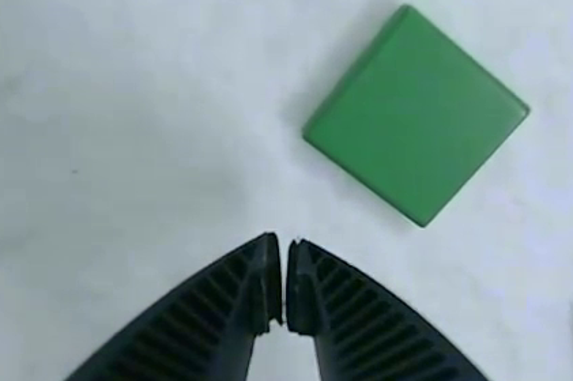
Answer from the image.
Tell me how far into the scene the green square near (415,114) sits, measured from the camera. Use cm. Approx. 13.5 cm.
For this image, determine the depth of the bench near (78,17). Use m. Approx. 0.139 m.
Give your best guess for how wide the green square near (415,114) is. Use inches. Approx. 1.4 in.
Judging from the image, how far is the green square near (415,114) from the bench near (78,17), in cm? Approx. 7.9 cm.
